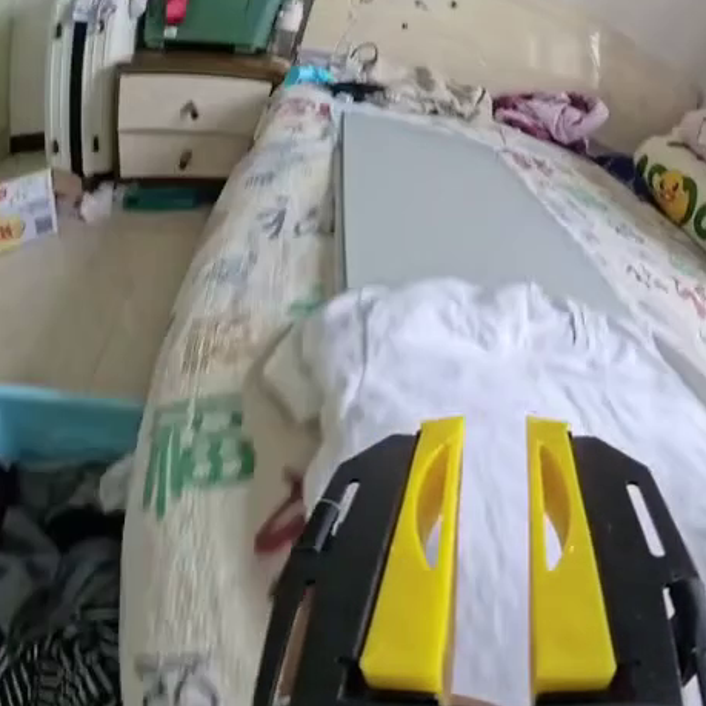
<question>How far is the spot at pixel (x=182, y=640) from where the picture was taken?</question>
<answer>9.1 inches</answer>
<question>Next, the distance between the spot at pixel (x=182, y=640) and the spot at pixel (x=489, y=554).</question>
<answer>8.5 inches</answer>
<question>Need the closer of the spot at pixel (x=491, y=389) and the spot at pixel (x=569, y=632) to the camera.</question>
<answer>the spot at pixel (x=569, y=632)</answer>
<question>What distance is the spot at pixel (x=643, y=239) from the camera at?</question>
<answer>39.0 inches</answer>
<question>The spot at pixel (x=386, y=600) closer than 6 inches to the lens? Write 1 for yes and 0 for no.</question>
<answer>1</answer>
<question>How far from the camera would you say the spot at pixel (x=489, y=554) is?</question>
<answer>10.6 inches</answer>
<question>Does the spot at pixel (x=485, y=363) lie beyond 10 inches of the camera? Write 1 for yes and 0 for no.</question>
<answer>1</answer>
